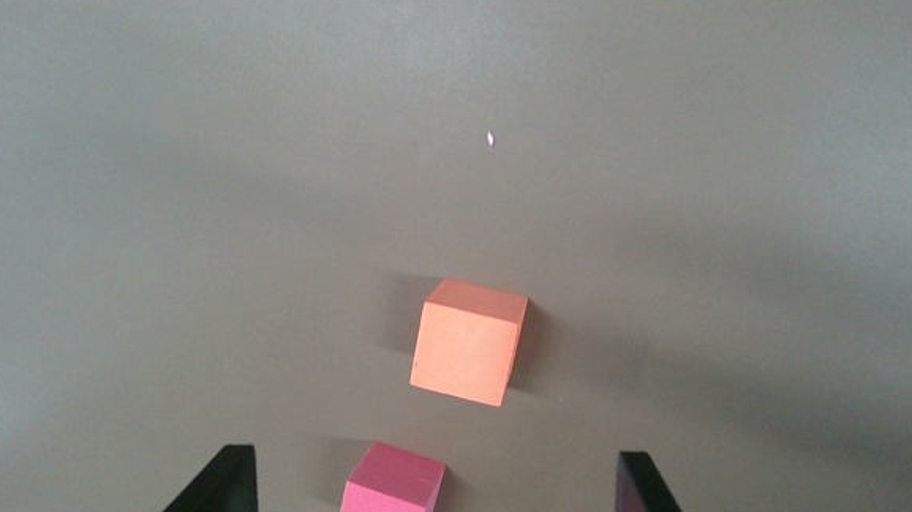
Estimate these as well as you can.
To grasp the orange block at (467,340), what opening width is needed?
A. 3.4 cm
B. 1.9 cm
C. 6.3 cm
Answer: C
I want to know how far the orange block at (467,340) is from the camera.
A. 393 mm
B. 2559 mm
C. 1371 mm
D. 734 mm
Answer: A
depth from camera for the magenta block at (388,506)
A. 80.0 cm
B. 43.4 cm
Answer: B
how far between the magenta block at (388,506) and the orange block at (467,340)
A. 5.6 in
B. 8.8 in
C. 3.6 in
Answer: A
